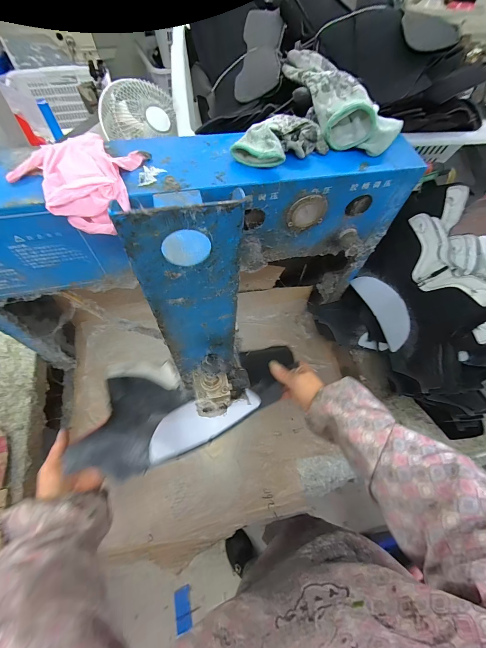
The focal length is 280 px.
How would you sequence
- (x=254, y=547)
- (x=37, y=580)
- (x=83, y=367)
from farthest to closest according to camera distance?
(x=254, y=547), (x=83, y=367), (x=37, y=580)

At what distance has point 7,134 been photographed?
0.70 m

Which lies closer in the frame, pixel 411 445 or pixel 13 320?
pixel 411 445

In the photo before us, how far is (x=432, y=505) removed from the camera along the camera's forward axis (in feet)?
1.01

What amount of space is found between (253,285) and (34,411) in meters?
0.51

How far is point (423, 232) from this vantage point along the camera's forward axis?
0.53 m

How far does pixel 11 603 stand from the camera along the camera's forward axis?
0.917ft

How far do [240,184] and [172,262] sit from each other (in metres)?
0.24

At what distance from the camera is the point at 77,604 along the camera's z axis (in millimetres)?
293

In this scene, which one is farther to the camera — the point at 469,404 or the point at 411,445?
the point at 469,404

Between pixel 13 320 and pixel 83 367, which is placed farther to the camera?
pixel 83 367

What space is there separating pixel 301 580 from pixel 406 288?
51.9cm

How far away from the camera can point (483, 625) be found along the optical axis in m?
0.20

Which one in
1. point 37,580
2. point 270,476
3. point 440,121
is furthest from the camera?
point 270,476

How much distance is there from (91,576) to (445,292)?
0.66 meters

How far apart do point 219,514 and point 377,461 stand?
36.4cm

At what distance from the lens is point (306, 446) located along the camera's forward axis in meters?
0.62

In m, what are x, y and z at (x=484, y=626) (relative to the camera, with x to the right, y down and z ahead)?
(0.175, 0.219, 0.201)

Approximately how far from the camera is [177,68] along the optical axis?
504 millimetres

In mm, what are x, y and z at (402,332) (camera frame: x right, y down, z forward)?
(312, 16, 542)

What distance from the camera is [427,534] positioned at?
28.9 cm

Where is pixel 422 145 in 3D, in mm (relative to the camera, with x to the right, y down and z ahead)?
(324, -323, 501)

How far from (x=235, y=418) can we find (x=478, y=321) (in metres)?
0.43
